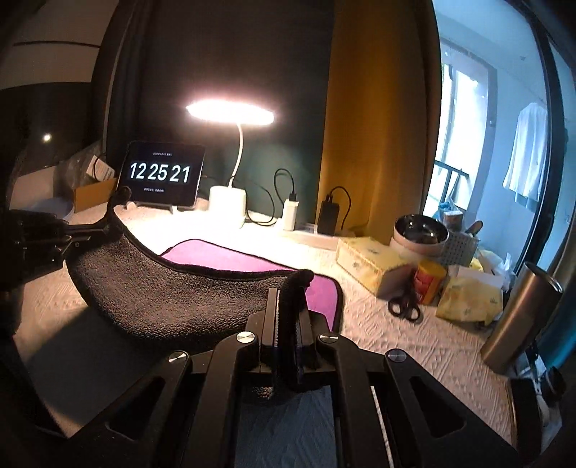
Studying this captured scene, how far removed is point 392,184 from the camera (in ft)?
1.43

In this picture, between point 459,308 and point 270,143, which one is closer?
point 459,308

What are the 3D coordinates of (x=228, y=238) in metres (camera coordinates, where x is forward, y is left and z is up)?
(0.449, 0.119, -0.005)

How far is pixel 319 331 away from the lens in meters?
0.09

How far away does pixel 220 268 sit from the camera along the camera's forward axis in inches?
13.48

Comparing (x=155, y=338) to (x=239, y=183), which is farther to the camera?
(x=239, y=183)

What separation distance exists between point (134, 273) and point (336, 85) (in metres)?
0.51

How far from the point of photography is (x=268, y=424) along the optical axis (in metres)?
0.14

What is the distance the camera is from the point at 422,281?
319mm

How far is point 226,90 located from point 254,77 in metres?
0.08

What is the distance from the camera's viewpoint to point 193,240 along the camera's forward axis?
0.41 metres

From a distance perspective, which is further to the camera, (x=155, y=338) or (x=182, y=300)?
(x=182, y=300)

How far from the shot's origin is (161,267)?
0.549ft

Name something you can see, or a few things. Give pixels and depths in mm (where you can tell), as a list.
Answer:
- red can [428, 278]: 309 mm
- tissue box [371, 263]: 341 mm
- steel tumbler [518, 320]

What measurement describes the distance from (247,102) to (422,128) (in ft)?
1.34

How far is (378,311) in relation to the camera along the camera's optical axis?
30.0 cm

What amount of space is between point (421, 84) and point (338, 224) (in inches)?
15.57

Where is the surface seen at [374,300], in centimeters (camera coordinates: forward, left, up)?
(32.5, -14.3, -10.4)
